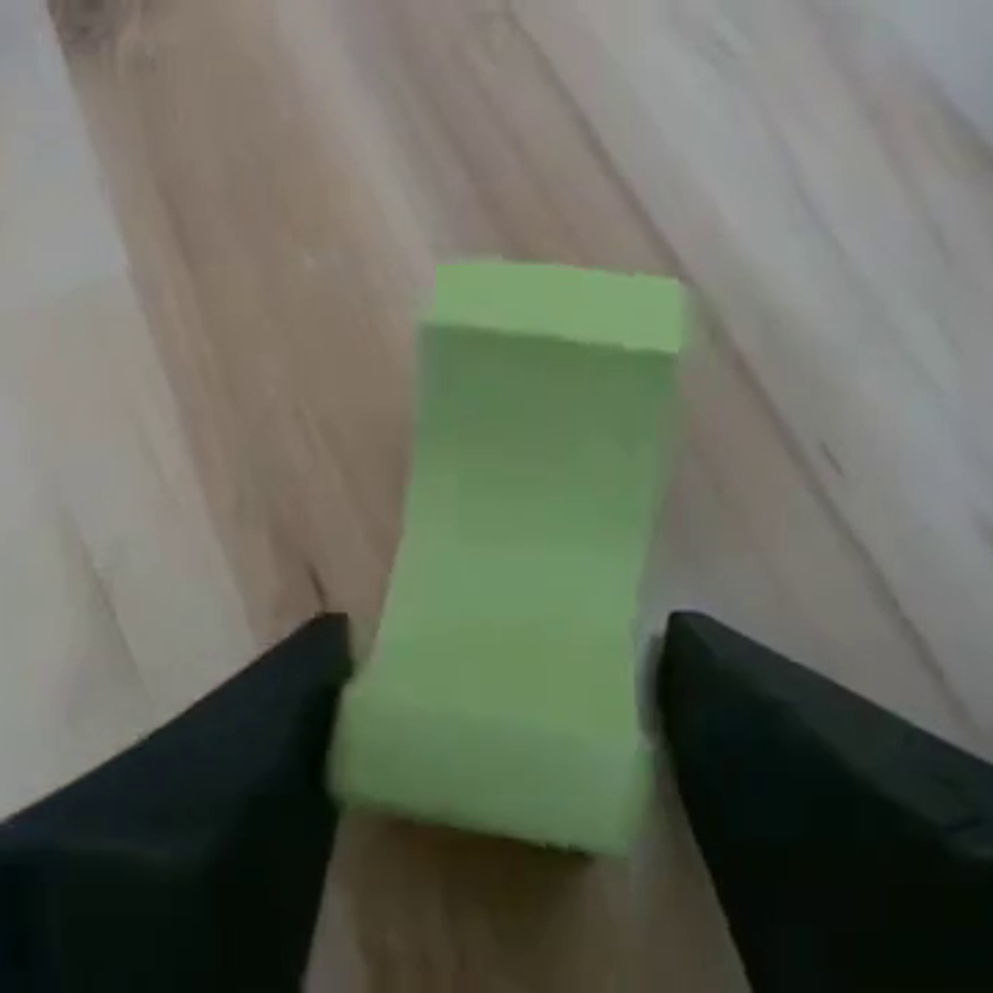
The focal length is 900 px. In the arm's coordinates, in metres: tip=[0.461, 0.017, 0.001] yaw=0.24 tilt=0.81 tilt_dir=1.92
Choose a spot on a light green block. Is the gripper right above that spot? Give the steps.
Light green block: pixel (519, 566)
Going straight down, the gripper lands at: (512, 651)
Gap right in the picture: about 0.001 m
Gap up in the picture: about 0.006 m
Picture right, in the arm's axes = (cos(yaw), sin(yaw)) = (cos(0.24), sin(0.24)) = (0.971, 0.238)
Picture up, in the arm's axes = (-sin(yaw), cos(yaw)) = (-0.238, 0.971)
Move = gap right * picture right + gap up * picture up = 0.001 * (0.971, 0.238) + 0.006 * (-0.238, 0.971) = (0.000, 0.006) m
Goal = tip + move = (0.461, 0.017) + (0.000, 0.006) = (0.461, 0.023) m
Length of the move = sqrt(0.000^2 + 0.006^2) = 0.006 m
Lined up (within 0.02 m)? 0.006 < 0.02, so yes
